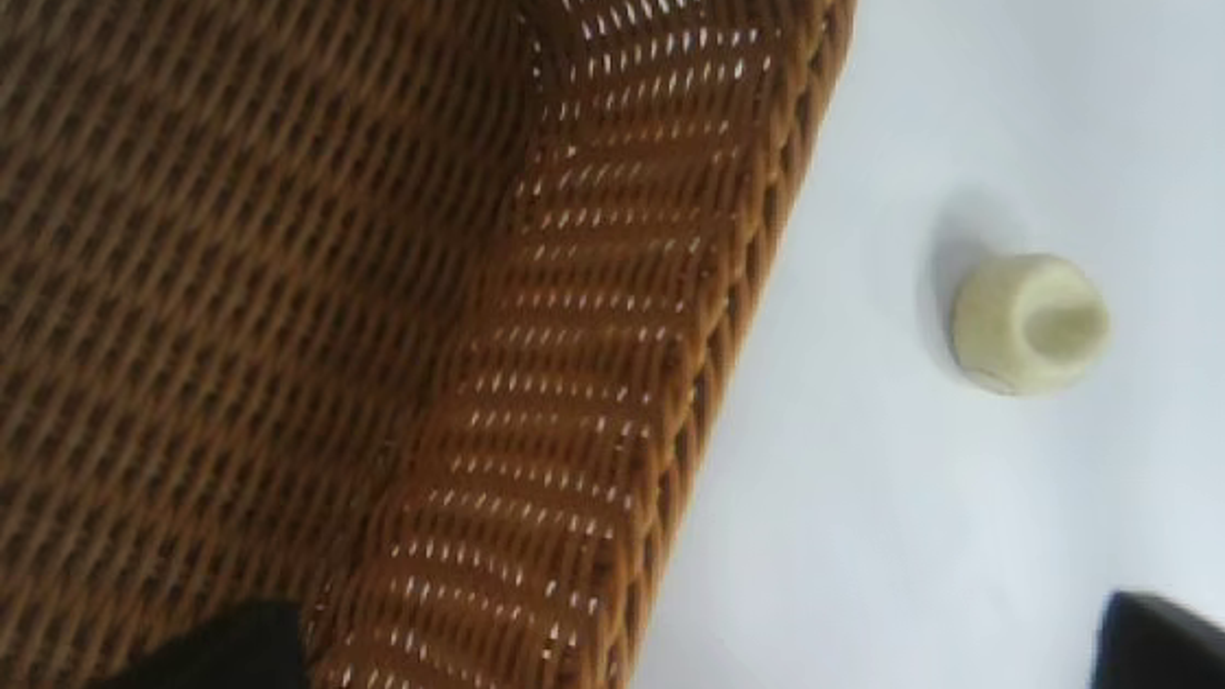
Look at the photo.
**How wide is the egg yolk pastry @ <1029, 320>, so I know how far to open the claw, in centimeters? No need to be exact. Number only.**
6

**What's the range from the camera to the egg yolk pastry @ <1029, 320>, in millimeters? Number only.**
417

